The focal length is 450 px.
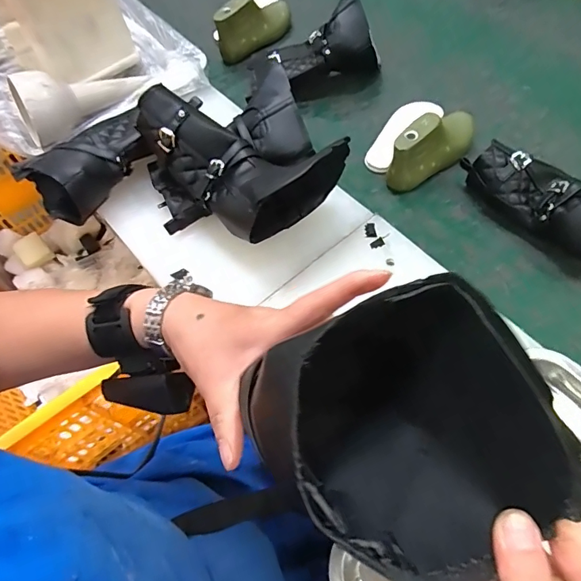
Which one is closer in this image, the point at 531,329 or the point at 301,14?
the point at 531,329

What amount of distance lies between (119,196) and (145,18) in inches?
13.45

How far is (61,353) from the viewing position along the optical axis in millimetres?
333

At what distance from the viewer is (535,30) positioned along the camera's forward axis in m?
0.753

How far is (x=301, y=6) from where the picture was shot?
0.824 m

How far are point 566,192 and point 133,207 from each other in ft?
1.716

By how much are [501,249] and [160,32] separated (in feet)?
2.015

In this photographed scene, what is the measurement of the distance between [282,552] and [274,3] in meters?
0.836

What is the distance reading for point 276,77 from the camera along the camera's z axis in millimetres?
547

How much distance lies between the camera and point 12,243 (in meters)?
0.948

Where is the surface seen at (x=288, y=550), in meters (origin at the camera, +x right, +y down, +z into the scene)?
(-0.002, 0.271, 0.467)

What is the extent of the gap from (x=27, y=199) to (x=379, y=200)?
776mm

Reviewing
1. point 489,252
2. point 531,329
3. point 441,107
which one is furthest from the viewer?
point 441,107

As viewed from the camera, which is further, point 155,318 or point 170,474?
point 170,474

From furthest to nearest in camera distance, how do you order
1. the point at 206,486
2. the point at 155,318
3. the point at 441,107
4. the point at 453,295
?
the point at 441,107, the point at 206,486, the point at 155,318, the point at 453,295

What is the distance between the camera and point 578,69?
27.43 inches

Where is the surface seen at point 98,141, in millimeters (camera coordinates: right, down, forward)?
(-232, -181, 541)

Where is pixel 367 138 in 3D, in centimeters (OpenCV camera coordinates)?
(11.2, -22.1, 65.0)

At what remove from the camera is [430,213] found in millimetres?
586

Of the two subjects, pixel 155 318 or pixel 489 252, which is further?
pixel 489 252

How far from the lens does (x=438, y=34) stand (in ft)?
2.367

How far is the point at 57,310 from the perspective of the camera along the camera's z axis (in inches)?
12.70

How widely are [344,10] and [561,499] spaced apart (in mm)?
675
